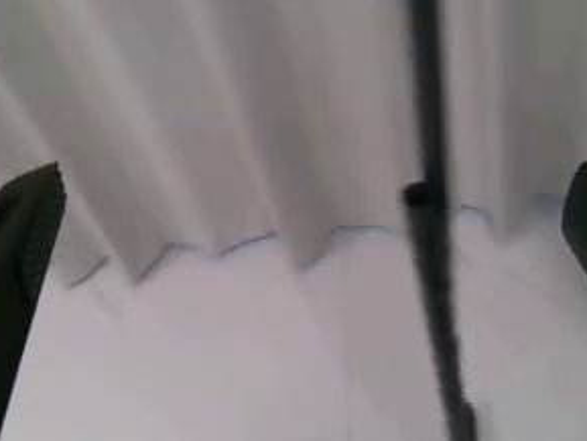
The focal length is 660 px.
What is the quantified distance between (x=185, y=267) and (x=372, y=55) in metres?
0.645

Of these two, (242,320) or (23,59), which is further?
(242,320)

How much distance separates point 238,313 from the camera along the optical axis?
135.4 cm

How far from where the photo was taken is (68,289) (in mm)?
1503

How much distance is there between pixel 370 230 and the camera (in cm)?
141.8

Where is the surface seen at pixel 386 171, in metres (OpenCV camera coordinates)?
(0.182, -0.096, 1.308)

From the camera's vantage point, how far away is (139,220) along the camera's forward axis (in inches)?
56.13

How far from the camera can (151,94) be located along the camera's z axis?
116.9 centimetres

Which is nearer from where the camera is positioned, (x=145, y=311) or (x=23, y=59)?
(x=23, y=59)

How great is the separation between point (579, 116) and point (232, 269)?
75.0 centimetres

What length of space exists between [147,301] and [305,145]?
19.49 inches

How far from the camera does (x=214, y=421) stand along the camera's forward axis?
1203 mm

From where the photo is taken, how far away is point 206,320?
1361 millimetres

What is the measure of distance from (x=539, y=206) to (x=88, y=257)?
38.70 inches

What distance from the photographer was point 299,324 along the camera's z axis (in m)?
1.304

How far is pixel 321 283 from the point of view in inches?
53.47

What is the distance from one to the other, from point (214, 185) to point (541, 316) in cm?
67.0

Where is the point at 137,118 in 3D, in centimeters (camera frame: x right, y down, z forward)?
(-29.5, -19.0, 121.7)

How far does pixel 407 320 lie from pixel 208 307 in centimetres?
41.2

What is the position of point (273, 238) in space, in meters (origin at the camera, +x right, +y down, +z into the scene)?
(-0.048, 0.041, 1.466)

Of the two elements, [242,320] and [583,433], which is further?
[242,320]
